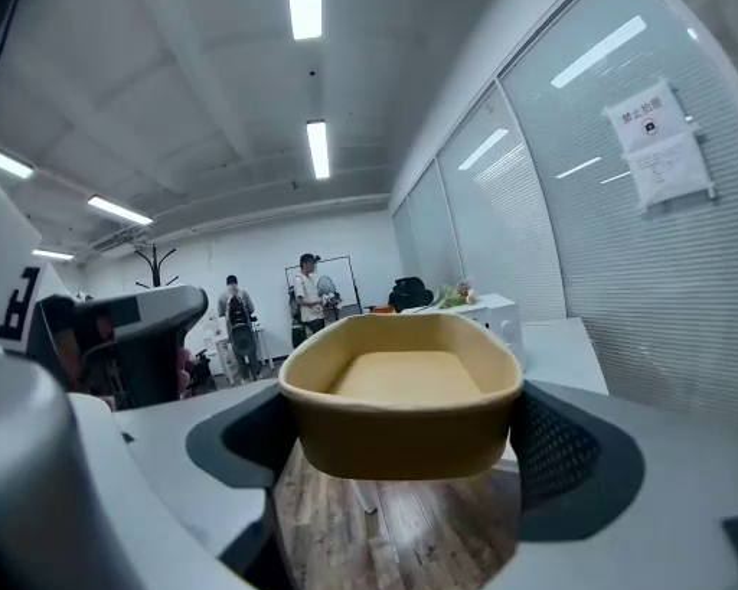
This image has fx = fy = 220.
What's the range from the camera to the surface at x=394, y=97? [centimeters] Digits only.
255.6
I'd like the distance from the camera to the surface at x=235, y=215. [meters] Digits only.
4.137
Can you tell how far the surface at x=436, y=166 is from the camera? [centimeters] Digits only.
226.0
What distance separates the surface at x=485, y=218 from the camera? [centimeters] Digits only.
168.8
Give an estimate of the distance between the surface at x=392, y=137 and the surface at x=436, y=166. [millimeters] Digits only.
1704
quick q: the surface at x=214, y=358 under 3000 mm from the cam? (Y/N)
N.
